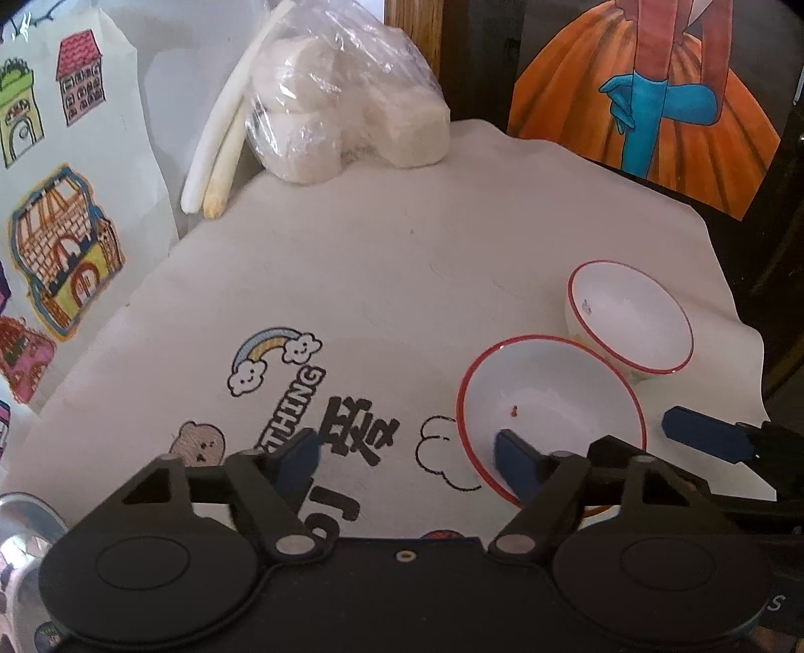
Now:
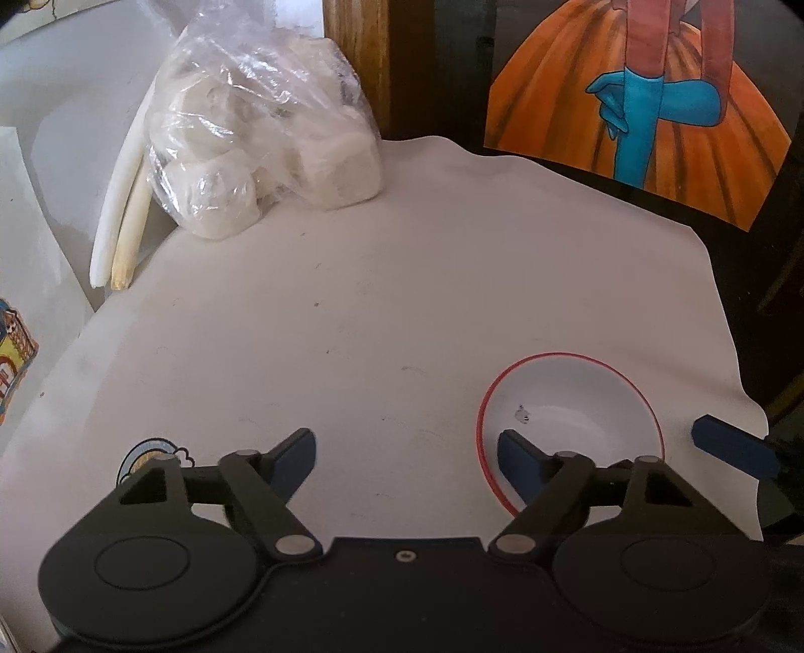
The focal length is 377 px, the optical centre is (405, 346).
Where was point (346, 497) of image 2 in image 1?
[468, 360]
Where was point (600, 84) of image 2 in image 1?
[611, 85]
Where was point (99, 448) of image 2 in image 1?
[208, 342]
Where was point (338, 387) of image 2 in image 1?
[445, 286]
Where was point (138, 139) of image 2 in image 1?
[239, 88]
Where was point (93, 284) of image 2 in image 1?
[186, 210]
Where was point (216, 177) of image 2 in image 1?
[319, 125]
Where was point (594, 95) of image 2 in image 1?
[606, 94]
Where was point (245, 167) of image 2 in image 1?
[336, 125]
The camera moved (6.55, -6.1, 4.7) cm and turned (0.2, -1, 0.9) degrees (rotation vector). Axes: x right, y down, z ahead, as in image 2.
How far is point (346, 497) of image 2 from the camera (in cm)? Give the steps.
Same point in image 1: (468, 360)
Lens distortion: too large to triangulate
Depth by eye ≈ 16.1 cm
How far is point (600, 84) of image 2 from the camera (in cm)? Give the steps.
Same point in image 1: (611, 85)
Lens distortion: too large to triangulate
Depth by eye ≈ 43.6 cm
